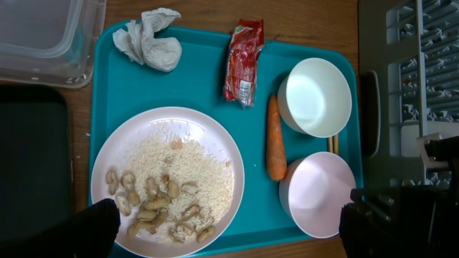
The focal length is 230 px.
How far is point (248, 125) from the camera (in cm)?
35.2
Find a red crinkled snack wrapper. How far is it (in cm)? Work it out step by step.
Location: (247, 38)
Endpoints: (238, 99), (250, 21)
Apparent size = √((250 - 238)² + (99 - 21)²) = 79 px
Physical size ≈ 11.5 cm
Distance = focal length · physical size / apparent size = 230 · 11.5 / 79 = 33.5 cm
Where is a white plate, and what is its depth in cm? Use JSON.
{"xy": [193, 122], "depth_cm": 31.1}
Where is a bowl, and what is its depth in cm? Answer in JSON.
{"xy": [314, 99], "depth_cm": 38.2}
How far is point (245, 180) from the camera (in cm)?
34.2
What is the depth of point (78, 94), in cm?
28.2
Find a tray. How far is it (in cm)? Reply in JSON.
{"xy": [134, 89], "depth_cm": 30.4}
